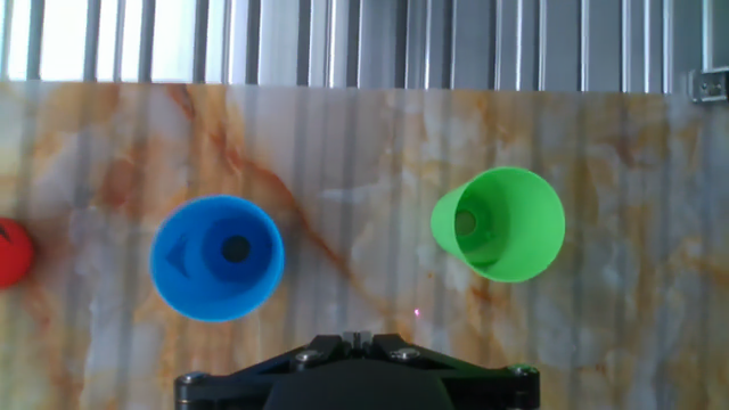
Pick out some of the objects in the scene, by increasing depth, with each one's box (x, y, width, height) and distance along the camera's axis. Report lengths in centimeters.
- red round object: [0, 218, 34, 70]; 34.9 cm
- blue cup: [150, 195, 135, 127]; 39.5 cm
- green cup: [431, 167, 134, 115]; 40.8 cm

